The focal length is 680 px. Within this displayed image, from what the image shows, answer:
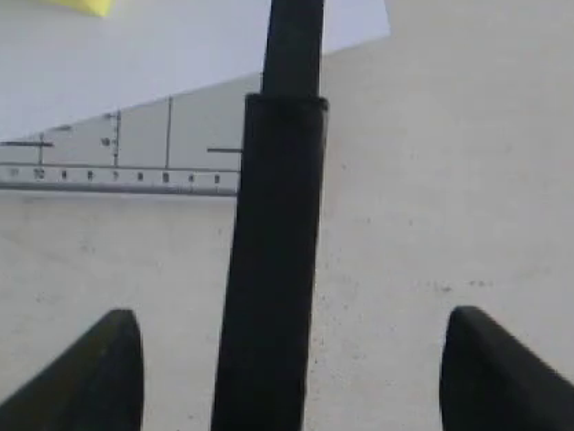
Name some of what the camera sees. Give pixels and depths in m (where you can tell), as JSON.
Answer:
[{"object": "bench", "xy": [544, 81], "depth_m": 0.290}, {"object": "grey trimmer", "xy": [64, 154], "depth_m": 0.270}, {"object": "cutter blade", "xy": [270, 288]}, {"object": "paper", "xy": [132, 25], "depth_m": 0.269}]

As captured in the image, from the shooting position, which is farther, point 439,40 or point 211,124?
point 439,40

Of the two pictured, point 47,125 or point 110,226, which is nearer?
point 47,125

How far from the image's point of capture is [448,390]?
4.59 inches

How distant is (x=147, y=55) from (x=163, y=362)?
0.437ft

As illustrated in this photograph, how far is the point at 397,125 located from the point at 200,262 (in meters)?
0.106

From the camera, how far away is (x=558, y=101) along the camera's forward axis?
0.950ft

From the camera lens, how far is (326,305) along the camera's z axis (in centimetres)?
29.8

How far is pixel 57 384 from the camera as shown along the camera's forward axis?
0.091 meters

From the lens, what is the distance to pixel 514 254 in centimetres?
29.1

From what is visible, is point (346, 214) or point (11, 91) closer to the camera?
point (11, 91)

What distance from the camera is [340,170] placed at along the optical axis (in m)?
0.298

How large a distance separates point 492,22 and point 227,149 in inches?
5.12

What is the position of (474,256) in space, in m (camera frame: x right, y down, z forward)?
(0.080, 0.018, 0.292)

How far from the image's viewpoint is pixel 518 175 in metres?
0.291

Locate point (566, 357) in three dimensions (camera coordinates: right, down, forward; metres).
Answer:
(0.117, 0.059, 0.289)

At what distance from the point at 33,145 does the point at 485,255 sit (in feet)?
0.631

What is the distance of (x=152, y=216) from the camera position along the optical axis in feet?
1.001
